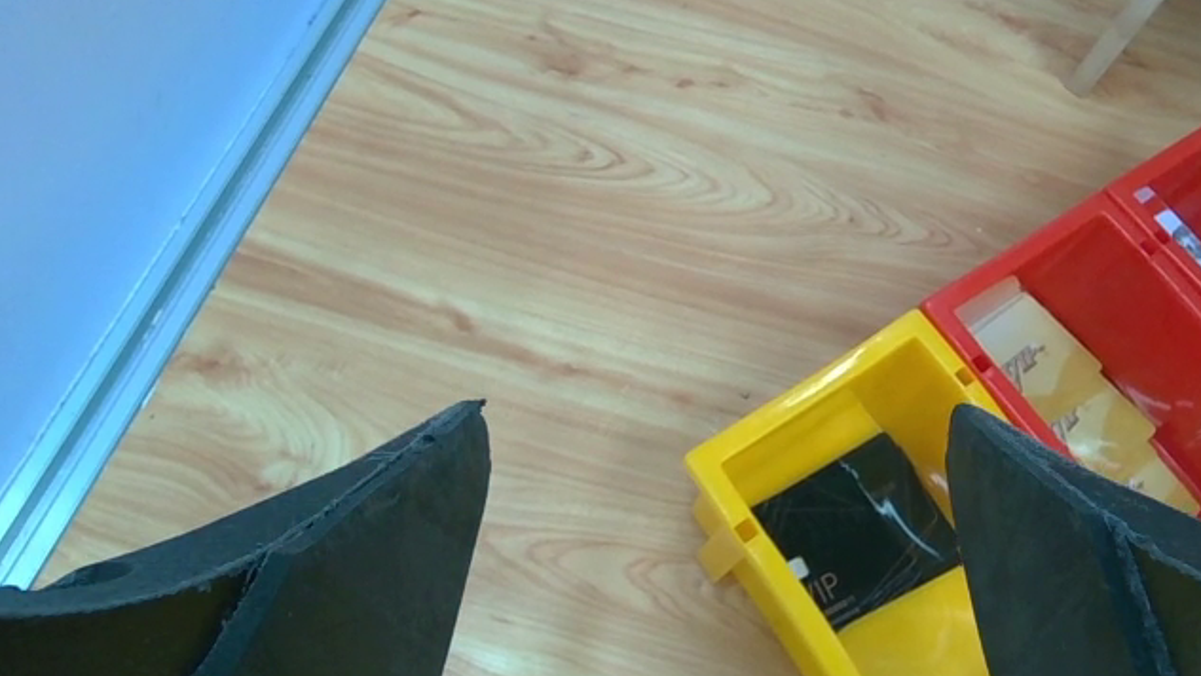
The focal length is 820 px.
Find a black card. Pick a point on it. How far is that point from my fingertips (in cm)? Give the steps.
Where the fingertips would meet: at (716, 418), depth ≈ 14.9 cm
Black card: at (856, 530), depth ≈ 36.8 cm
Forward = object depth − fingertip depth = 36.8 − 14.9 = 21.9 cm
Right of the fingertips ≈ 6.1 cm
Down from the fingertips ≈ 7.6 cm
Total distance = √(forward² + right² + down²) = √(21.9² + 6.1² + 7.6²) = 24.0 cm
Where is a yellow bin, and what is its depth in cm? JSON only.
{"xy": [902, 665], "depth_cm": 35.1}
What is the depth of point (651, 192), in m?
0.438
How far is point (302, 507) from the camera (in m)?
0.093
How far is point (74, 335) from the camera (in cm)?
36.5
